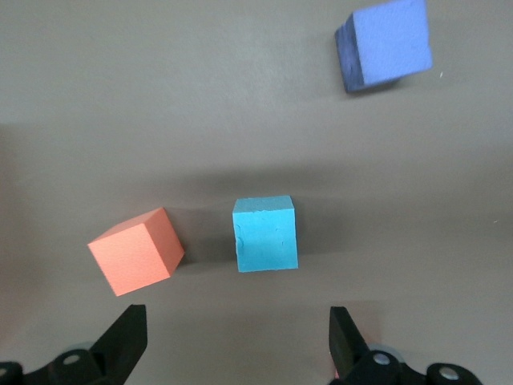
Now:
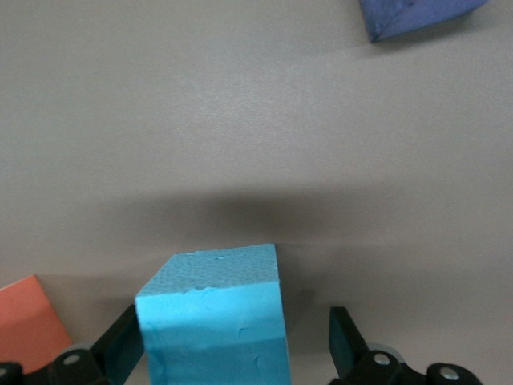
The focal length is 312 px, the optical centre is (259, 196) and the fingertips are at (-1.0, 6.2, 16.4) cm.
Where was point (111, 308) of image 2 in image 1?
[202, 226]
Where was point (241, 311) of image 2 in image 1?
[277, 221]
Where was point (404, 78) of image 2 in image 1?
[365, 111]
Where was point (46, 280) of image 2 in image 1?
[168, 210]
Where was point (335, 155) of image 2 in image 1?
[324, 150]
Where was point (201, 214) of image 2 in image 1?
[250, 179]
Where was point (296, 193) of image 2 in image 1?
[302, 169]
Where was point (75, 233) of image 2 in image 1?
[183, 186]
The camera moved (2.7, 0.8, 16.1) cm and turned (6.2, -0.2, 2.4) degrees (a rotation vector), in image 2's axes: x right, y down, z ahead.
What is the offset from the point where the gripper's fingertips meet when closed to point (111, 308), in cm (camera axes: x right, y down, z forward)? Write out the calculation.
Match in image 1: (202, 226)
Lens distortion: small
Without the rotation = (202, 226) rotated by (-6.2, 0.2, -2.4) degrees = (204, 263)
Disparity in x = 204 - 111 = 93 px
Pixels from centre = 204 - 259 = -55 px
Depth = (focal length * move right - pixels from centre * move ahead) / disparity = (312 * 2.7 - (-55) * 16.1) / 93 = (842.4 - (-885.5)) / 93 = 1727.9 / 93 = 18.6 cm
Right of the camera = (x - centre x) * depth / focal length = (111 - 259) * 18.6 / 312 = -8.8 cm
Down from the camera = (y - centre y) * depth / focal length = (308 - 196) * 18.6 / 312 = 6.7 cm
From the fingertips = (right, down, depth) - fingertips = (-8.8, 6.7, 18.6) - (-1.0, 6.2, 16.4) = (-7.8, 0.5, 2.2) cm
If I closed now, would that point be between the fingertips? no
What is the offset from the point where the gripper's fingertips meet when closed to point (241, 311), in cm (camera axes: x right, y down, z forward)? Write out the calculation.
Match in image 1: (277, 221)
Lens distortion: small
Without the rotation = (277, 221) rotated by (-6.2, 0.2, -2.4) degrees = (280, 255)
Disparity in y = 255 - 311 = -56 px
Pixels from centre = 255 - 196 = 59 px
Depth = (focal length * move down - pixels from centre * move ahead) / disparity = (312 * 0.8 - 59 * 16.1) / (-56) = (249.6 - 949.9) / (-56) = -700.3 / (-56) = 12.5 cm
Right of the camera = (x - centre x) * depth / focal length = (241 - 259) * 12.5 / 312 = -0.7 cm
Down from the camera = (y - centre y) * depth / focal length = (311 - 196) * 12.5 / 312 = 4.6 cm
From the fingertips = (right, down, depth) - fingertips = (-0.7, 4.6, 12.5) - (-1.0, 6.2, 16.4) = (0.3, -1.6, -3.9) cm
If I closed now, would that point be between the fingertips? no
